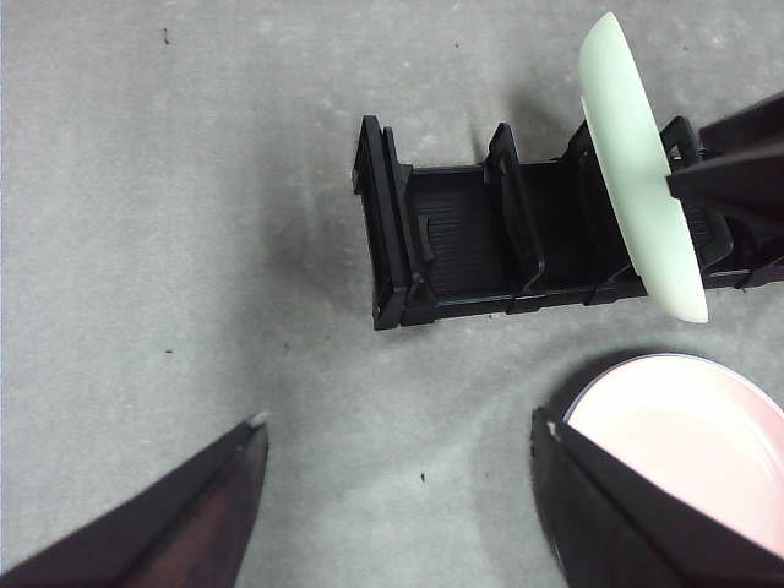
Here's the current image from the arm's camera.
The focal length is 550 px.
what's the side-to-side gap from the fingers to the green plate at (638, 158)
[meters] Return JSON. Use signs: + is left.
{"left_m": -0.118}
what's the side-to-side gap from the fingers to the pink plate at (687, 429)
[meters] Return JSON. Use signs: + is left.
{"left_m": -0.204}
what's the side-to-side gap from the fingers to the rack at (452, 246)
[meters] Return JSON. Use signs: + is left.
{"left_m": -0.037}
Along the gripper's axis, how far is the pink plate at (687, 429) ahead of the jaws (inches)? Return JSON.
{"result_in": 9.3}
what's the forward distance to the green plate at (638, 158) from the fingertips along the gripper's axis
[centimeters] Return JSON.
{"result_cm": 18.1}
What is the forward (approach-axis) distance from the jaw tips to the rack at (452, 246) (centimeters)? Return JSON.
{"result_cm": 29.4}
